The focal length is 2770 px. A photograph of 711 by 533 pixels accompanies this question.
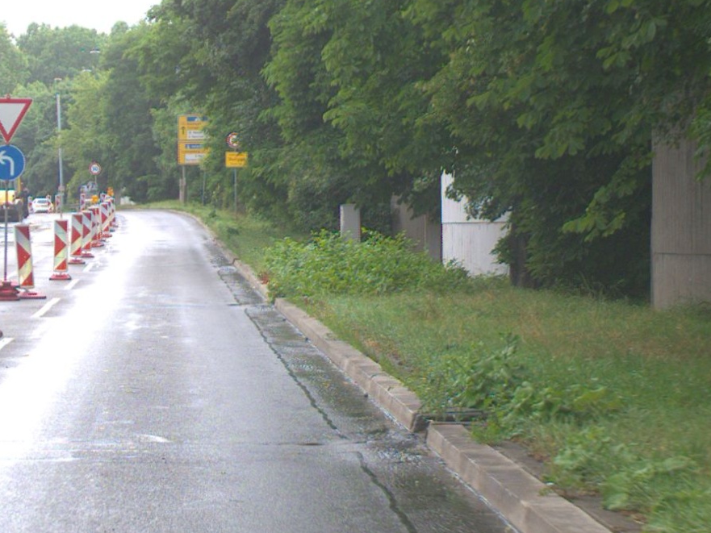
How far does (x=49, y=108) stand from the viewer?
4523 centimetres

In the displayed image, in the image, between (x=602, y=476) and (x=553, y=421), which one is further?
(x=553, y=421)

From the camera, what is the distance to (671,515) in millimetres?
12432

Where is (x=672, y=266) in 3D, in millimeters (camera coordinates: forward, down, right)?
(39544, -7, 4485)

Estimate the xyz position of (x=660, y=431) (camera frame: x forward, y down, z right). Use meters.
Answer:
(16.24, 0.95, 1.77)

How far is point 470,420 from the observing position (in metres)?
18.4

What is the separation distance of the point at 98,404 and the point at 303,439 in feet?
11.7

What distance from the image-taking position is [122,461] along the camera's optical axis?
1703cm

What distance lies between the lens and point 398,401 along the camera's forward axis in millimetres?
22463

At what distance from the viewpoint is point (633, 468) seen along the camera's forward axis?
1397cm

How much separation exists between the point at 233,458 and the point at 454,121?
19422mm

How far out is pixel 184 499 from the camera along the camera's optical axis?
15.1 meters

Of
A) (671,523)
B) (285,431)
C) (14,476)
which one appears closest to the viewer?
(671,523)

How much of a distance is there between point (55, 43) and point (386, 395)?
22858 millimetres

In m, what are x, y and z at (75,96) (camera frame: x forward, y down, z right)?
(45.22, -2.78, -4.59)

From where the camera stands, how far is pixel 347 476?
16473 mm

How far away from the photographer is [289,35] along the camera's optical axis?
228 ft

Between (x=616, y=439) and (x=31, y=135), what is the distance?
3179 centimetres

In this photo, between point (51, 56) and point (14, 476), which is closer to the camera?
point (14, 476)

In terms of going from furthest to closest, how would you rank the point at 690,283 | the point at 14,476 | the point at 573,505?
the point at 690,283
the point at 14,476
the point at 573,505

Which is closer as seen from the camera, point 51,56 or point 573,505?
point 573,505

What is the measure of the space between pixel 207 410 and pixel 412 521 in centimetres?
761

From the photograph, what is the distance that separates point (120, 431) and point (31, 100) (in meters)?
26.4
